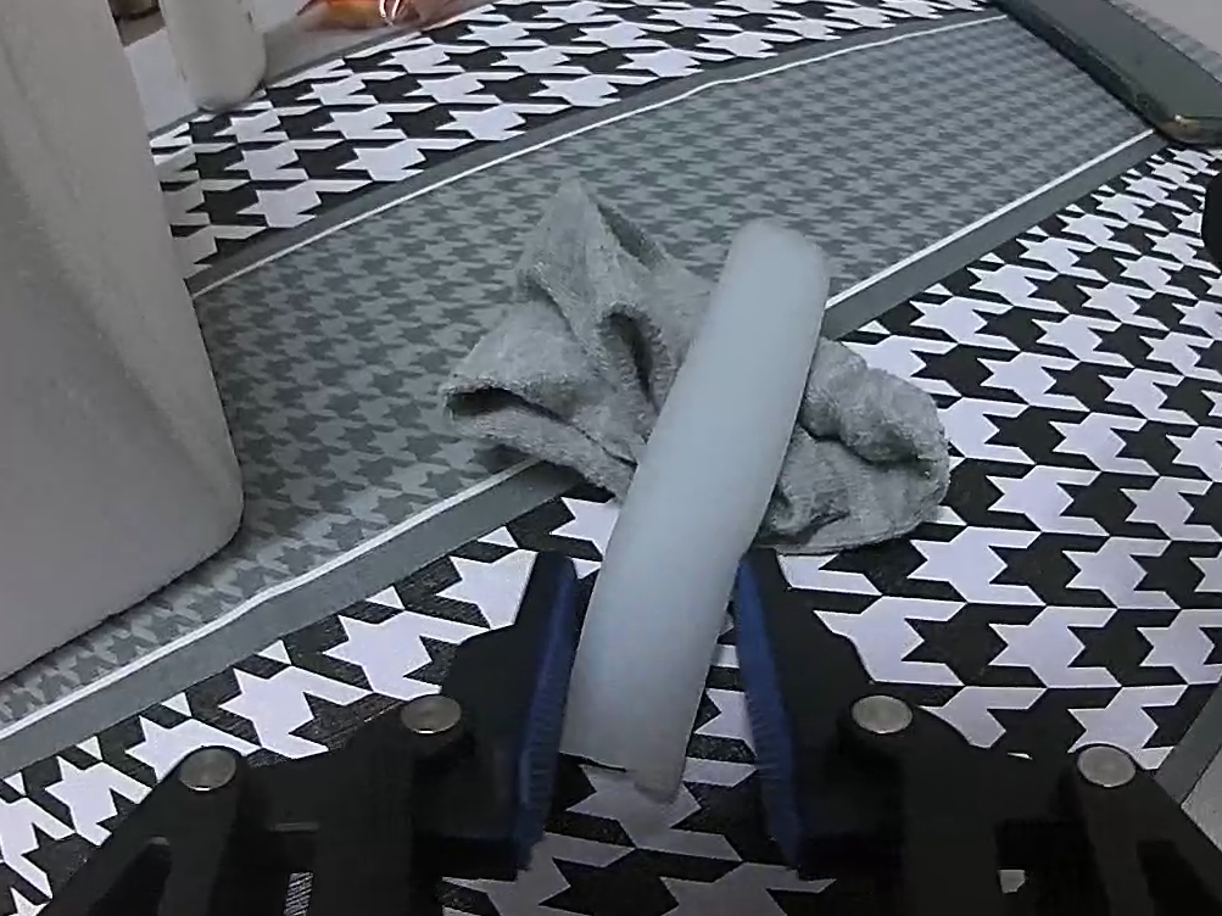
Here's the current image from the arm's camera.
the translucent white soft stick seen at 691,517, width Answer: 0.02 m
Depth of the translucent white soft stick seen at 691,517 from the viewer? Answer: 0.12 m
